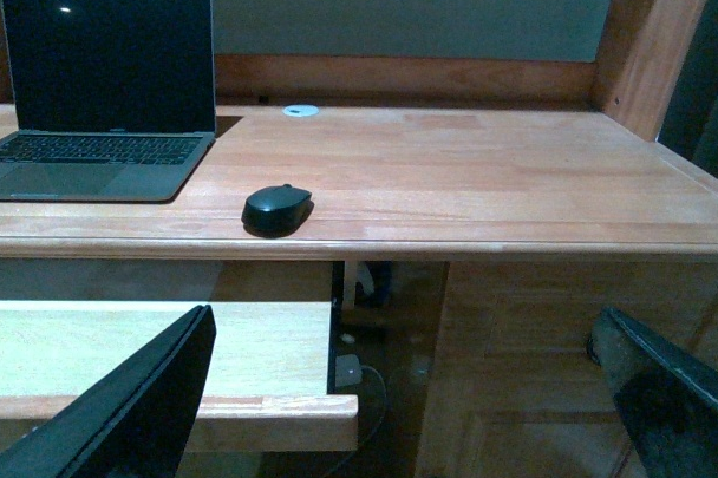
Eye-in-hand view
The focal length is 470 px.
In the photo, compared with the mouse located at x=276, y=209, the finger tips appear lower.
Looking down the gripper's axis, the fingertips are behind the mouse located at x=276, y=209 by 32.6 cm.
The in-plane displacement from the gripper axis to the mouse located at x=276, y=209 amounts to 8.7 cm to the left and 15.8 cm down.
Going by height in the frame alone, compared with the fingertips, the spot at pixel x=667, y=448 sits lower.
